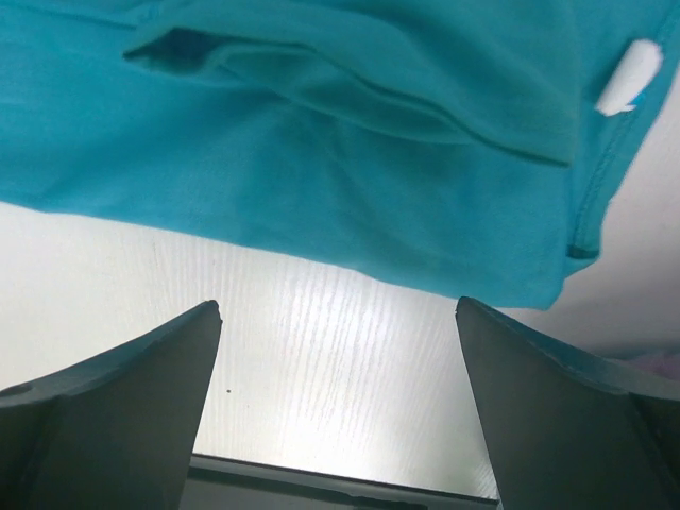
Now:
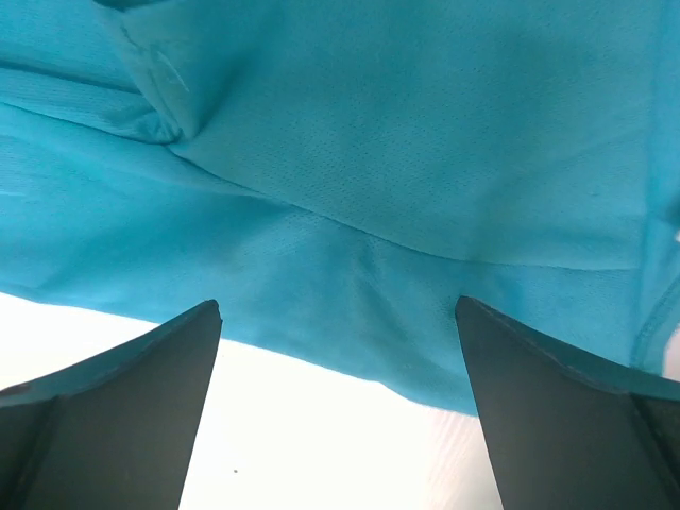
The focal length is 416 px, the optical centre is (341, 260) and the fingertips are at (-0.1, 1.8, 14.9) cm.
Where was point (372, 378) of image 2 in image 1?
[351, 266]
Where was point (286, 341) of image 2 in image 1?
[269, 235]
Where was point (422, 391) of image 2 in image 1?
[397, 274]
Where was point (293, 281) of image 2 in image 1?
[275, 171]
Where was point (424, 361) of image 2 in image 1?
[394, 243]
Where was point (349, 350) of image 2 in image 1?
[326, 234]
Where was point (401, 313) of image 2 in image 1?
[371, 197]
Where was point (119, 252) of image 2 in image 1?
[115, 154]
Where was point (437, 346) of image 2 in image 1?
[407, 226]
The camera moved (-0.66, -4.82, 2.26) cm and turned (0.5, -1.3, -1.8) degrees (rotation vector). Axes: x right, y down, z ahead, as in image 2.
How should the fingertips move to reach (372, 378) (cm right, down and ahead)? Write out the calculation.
In image 1: (351, 266)
Lens distortion: small
With the camera's turn undone = (351, 266) rotated by (-0.5, 1.3, 1.8) degrees = (360, 270)
Shift in y = 270 - 378 = -108 px
Pixels from centre = 270 - 260 = 10 px
Depth = (focal length × move down - pixels from centre × move ahead) / shift = (416 × (-4.82) - 10 × 2.26) / (-108) = (-2005.12 - 22.6) / (-108) = -2027.72 / (-108) = 18.8 cm
Right of the camera = (x - centre x) × depth / focal length = (372 - 341) × 18.8 / 416 = 1.4 cm
Down from the camera = (y - centre y) × depth / focal length = (378 - 260) × 18.8 / 416 = 5.3 cm
From the fingertips = (right, down, depth) - fingertips = (1.4, 5.3, 18.8) - (-0.1, 1.8, 14.9) = (1.5, 3.5, 3.9) cm
Between the fingers? no
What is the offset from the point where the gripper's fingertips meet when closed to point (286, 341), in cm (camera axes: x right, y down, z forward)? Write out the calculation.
In image 1: (269, 235)
Lens distortion: small
With the camera's turn undone = (269, 235) rotated by (-0.5, 1.3, 1.8) degrees = (279, 237)
Shift in y = 237 - 341 = -104 px
Pixels from centre = 237 - 260 = -23 px
Depth = (focal length × move down - pixels from centre × move ahead) / shift = (416 × (-4.82) - (-23) × 2.26) / (-104) = (-2005.12 - (-51.98)) / (-104) = -1953.14 / (-104) = 18.8 cm
Right of the camera = (x - centre x) × depth / focal length = (286 - 341) × 18.8 / 416 = -2.5 cm
Down from the camera = (y - centre y) × depth / focal length = (341 - 260) × 18.8 / 416 = 3.7 cm
From the fingertips = (right, down, depth) - fingertips = (-2.5, 3.7, 18.8) - (-0.1, 1.8, 14.9) = (-2.4, 1.9, 3.9) cm
Between the fingers? no
